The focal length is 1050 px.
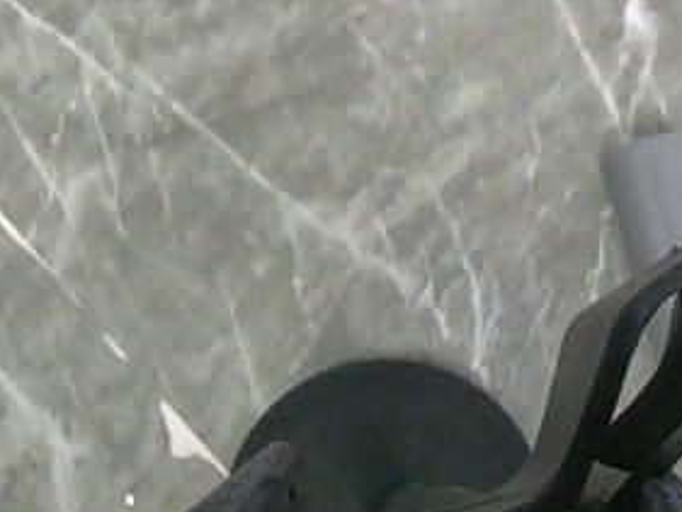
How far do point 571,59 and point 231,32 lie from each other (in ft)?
0.416

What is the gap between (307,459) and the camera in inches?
13.89

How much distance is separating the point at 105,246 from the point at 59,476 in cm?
7.9

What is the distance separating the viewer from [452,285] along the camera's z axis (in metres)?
0.383

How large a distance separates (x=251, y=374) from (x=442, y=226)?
0.087m

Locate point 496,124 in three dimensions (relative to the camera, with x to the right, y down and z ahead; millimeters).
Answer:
(60, -49, 396)

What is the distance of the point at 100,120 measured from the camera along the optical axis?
0.389 meters

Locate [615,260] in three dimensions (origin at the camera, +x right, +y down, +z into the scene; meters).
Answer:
(0.104, 0.002, 0.387)

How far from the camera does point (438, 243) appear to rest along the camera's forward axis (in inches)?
15.18

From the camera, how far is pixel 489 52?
15.82 inches

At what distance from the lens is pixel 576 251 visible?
38.8cm

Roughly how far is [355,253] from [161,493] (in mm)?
107

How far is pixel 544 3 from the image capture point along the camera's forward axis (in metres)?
0.408

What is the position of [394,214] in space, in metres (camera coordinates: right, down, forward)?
(0.021, -0.015, 0.387)

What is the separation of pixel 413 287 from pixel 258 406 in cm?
6.9

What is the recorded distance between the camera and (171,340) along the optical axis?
0.374m

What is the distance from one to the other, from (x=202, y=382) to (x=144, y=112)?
9.7 cm

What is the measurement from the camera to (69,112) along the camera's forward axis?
15.31 inches
